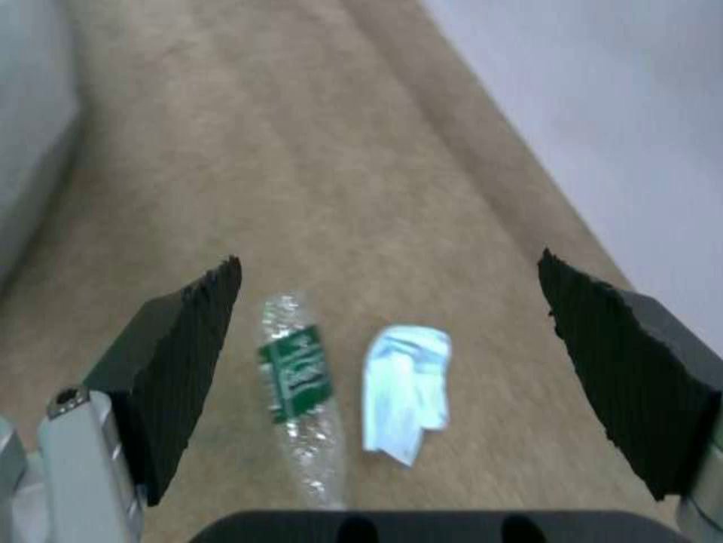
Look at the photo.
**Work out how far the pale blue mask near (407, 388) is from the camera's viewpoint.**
39 cm

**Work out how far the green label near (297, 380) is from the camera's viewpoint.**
37 cm

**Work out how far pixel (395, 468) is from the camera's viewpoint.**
37 cm

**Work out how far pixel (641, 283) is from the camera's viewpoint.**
50 cm

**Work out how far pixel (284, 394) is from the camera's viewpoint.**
37 cm

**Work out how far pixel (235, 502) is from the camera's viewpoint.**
34 cm

